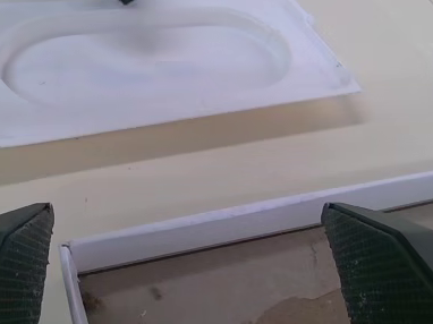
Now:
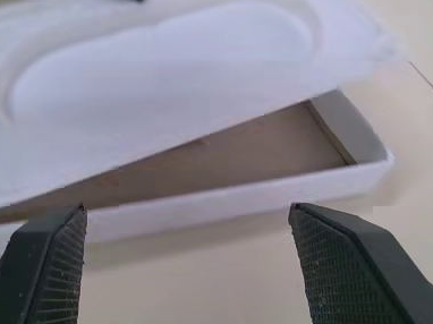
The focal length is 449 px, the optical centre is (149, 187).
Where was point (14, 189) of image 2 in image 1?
moved
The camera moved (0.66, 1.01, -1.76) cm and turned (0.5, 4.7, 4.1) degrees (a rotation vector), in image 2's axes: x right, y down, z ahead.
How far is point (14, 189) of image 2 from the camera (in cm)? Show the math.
Match in image 1: it moved, so can't triangulate
Depth ≈ 15.0 cm
